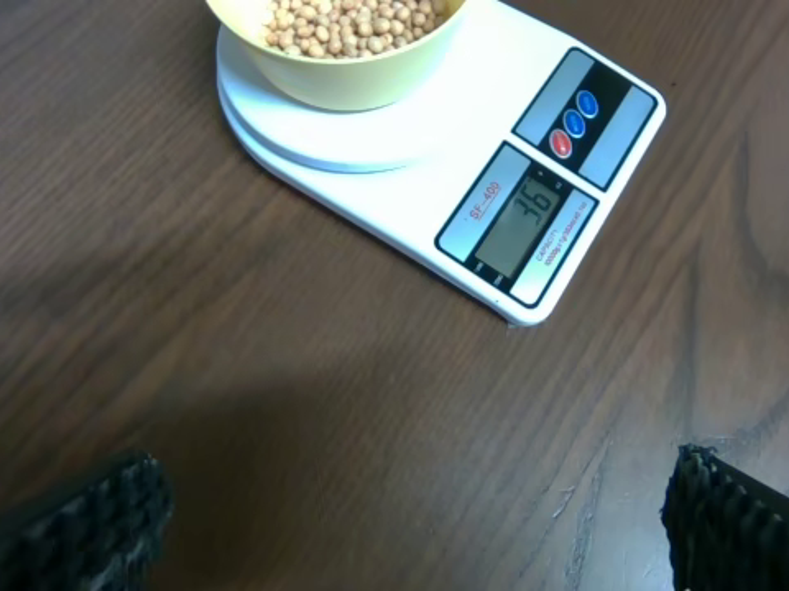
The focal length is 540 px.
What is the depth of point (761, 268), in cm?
26.3
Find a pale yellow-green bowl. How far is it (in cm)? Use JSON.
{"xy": [341, 84], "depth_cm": 21.6}
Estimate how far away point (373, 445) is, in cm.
23.1
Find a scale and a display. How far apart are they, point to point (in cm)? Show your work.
Scale: at (479, 171), depth: about 25.4 cm
Display: at (523, 220), depth: about 25.0 cm
Gap in the image plane: about 3.2 cm
Depth gap = 25.4 - 25.0 = 0.4 cm
Distance = sqrt(gap in the image plane^2 + depth gap^2) = sqrt(3.2^2 + 0.4^2) = 3.2 cm
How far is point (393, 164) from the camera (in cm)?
24.9
